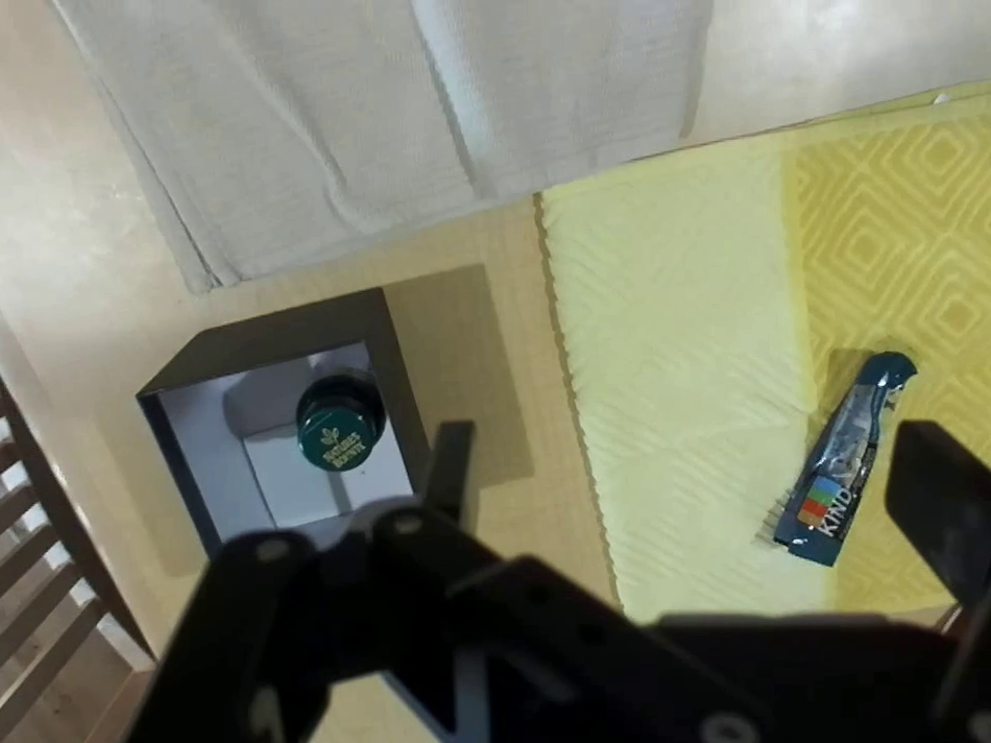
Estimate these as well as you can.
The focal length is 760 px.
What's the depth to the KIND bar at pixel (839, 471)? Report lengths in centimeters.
Looks like 54.9 cm.

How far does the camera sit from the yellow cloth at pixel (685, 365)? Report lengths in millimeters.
It's about 530 mm away.

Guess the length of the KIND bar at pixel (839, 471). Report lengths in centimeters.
It's about 15.9 cm long.

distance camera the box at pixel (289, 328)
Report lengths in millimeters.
About 449 mm from the camera.

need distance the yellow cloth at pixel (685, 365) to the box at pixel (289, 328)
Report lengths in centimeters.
Estimated: 26.1 cm.

